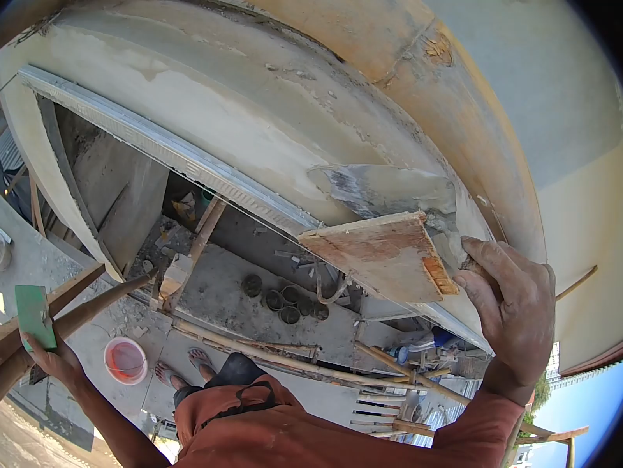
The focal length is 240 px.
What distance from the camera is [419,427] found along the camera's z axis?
59.68 inches

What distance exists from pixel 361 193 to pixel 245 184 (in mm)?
117

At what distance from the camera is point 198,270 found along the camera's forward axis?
2233mm

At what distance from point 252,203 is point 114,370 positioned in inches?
46.86

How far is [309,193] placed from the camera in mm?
248

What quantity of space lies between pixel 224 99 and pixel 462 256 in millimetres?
247

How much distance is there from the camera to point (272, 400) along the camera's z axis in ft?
1.339

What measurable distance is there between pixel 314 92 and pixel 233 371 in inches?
32.69

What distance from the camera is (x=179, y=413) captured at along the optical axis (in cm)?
38.6

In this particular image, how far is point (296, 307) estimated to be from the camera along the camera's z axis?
2.507 meters

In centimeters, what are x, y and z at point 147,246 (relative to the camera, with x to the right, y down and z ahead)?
(-154.8, 10.8, 189.8)

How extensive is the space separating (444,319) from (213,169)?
53.2cm

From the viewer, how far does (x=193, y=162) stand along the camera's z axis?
0.688 ft

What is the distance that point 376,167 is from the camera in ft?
0.642

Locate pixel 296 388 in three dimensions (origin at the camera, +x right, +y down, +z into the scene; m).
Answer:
(-0.079, 1.031, 1.367)

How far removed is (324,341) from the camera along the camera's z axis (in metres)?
2.788

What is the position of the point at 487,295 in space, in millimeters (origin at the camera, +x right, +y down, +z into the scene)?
(154, 51, 161)
